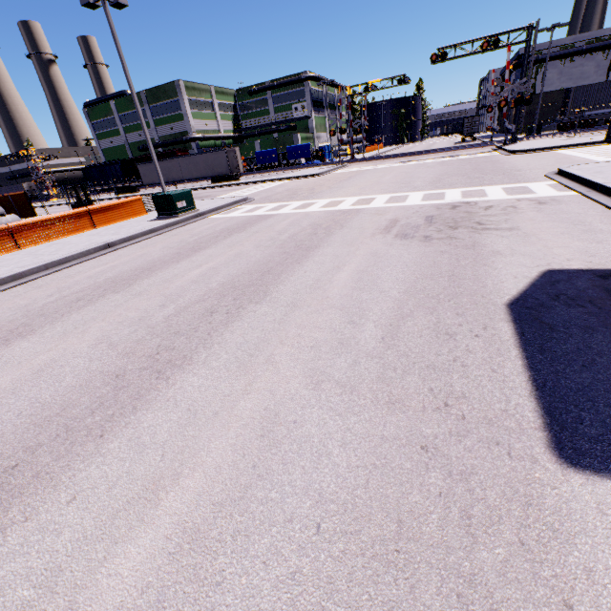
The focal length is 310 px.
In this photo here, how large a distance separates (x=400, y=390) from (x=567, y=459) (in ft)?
4.31

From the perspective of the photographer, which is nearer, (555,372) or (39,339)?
(555,372)

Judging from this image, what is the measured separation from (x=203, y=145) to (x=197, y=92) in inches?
332

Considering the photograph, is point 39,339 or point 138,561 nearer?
point 138,561

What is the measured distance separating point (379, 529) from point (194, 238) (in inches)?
432

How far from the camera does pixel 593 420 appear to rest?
2.52 m

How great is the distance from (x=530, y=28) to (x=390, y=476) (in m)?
38.3

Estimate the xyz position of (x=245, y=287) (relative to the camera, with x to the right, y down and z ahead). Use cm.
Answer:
(-120, -36, 616)

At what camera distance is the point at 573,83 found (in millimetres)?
42281

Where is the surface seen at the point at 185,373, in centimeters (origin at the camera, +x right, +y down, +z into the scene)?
(-151, 86, 385)

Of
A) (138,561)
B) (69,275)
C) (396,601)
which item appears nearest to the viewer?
(396,601)

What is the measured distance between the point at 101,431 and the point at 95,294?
4999mm

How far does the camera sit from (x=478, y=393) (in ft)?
9.61

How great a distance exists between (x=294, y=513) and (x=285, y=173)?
136ft

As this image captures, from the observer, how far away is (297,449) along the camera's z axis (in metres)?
2.65

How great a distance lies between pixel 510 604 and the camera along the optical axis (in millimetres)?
1624

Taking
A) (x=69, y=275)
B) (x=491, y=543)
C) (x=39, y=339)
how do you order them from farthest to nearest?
(x=69, y=275)
(x=39, y=339)
(x=491, y=543)

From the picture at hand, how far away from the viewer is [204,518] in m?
2.23

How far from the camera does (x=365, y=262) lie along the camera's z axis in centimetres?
656

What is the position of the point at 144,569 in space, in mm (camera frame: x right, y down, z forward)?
(-1051, 1725, 1996)

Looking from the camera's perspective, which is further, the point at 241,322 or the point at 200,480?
the point at 241,322

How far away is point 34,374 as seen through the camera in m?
4.30

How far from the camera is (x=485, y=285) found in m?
4.86
